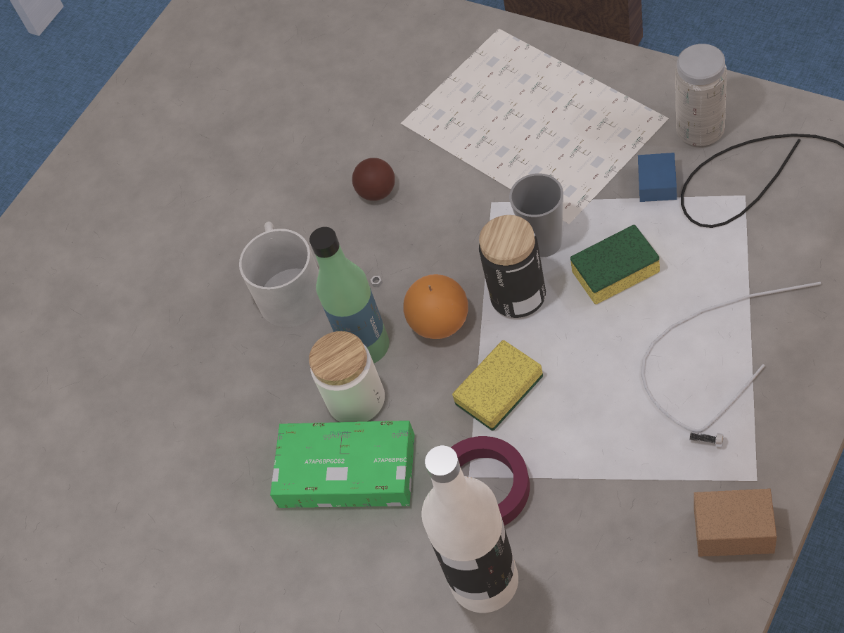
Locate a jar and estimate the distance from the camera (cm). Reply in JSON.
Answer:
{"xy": [512, 266], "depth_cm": 154.5}

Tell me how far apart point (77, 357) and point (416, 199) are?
19.15 inches

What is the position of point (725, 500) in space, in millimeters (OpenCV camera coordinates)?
(323, 196, 1421)

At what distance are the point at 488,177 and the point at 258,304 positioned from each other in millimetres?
350

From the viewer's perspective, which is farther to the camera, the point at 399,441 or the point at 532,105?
the point at 532,105

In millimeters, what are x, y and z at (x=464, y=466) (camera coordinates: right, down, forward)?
(49, 174, 1546)

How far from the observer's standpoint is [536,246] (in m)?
1.556

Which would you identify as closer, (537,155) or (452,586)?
(452,586)

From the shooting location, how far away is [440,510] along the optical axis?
1.273 meters

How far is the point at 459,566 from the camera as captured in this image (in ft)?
4.390

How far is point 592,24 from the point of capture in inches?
118.85

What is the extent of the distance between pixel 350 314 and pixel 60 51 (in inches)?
83.76

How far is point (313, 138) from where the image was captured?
1.853 m

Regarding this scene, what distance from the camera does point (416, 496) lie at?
1.537 m

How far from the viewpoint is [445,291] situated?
1.595 m

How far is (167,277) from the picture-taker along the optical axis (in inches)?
69.59

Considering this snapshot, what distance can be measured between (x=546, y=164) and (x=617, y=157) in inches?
3.70
